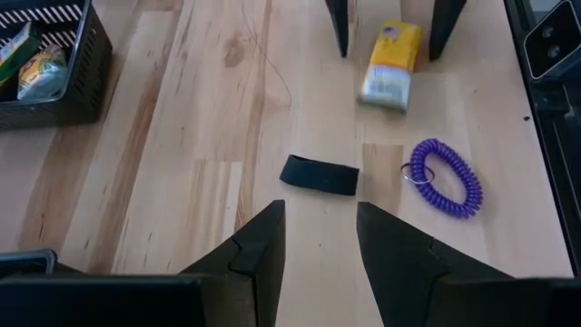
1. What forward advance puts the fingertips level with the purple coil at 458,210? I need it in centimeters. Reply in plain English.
Around 8.3cm to go.
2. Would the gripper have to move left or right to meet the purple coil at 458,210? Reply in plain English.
That's right.
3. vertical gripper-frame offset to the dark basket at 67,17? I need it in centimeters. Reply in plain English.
Shift 9.1cm up to line up.
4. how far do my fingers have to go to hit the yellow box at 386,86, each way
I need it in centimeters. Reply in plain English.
Travel 6.4cm to the right, 3.5cm up and 14.3cm forward.
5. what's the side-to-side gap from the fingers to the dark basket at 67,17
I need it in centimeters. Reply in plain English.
It comes to 21.4cm to the left.
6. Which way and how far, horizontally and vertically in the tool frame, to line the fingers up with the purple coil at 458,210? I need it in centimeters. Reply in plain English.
In the tool frame, pointing the fingers straight at the purple coil at 458,210 calls for a shift of 10.4cm to the right and 4.2cm down.
